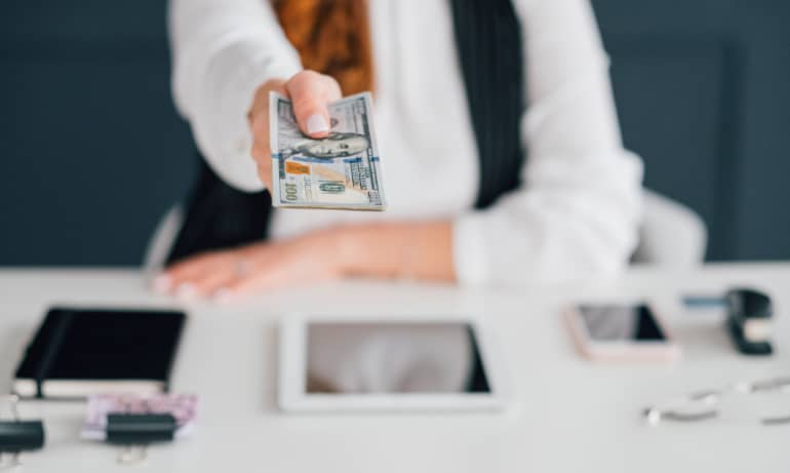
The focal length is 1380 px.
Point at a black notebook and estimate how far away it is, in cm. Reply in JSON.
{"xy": [100, 353], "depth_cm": 107.8}
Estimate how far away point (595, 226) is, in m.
1.280
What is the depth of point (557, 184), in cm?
130.1
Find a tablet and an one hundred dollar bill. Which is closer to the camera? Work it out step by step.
Tablet: at (387, 365), depth ≈ 108.7 cm
One hundred dollar bill: at (326, 158), depth ≈ 93.6 cm
Depths: 93.6 < 108.7
Closer to the camera: one hundred dollar bill
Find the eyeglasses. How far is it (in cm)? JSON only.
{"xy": [714, 399], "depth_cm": 105.8}
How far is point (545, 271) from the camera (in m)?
1.259
